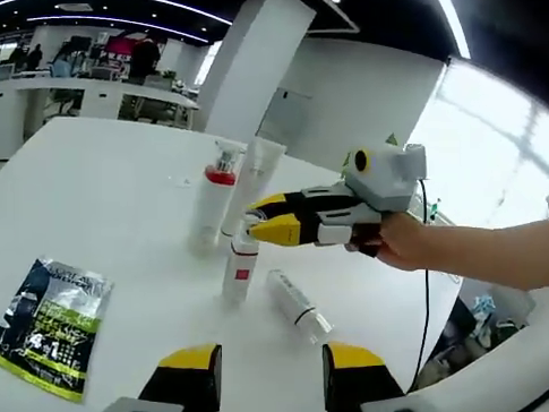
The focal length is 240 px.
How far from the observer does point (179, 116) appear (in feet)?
9.846

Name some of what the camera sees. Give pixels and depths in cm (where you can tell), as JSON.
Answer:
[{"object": "white table", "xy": [111, 209], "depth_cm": 33.5}, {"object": "green sachet", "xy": [49, 311]}, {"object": "white tube", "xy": [260, 164], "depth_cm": 32.4}, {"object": "small pump bottle", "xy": [242, 267], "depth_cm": 25.9}, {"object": "red-collared pump bottle", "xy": [216, 195], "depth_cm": 30.2}]

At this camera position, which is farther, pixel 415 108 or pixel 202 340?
pixel 415 108

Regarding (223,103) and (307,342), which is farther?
(223,103)

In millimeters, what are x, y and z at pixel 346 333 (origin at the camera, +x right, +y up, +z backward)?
(113, -190, -315)

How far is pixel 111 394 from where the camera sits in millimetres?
119

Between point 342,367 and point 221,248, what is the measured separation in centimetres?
32.0

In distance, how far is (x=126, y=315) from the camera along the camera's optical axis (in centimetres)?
19.9

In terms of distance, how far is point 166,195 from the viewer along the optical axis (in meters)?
0.453

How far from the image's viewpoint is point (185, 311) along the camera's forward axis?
0.242 metres

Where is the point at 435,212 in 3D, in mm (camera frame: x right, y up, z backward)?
(877, -6, -1097)

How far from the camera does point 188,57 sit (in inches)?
193.30

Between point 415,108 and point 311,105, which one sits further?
point 311,105

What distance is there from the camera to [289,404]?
0.603 ft

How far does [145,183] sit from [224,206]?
25.1 centimetres

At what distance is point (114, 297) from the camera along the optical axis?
21.0cm

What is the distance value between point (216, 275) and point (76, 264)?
0.198 meters

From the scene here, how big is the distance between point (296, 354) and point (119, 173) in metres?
0.490
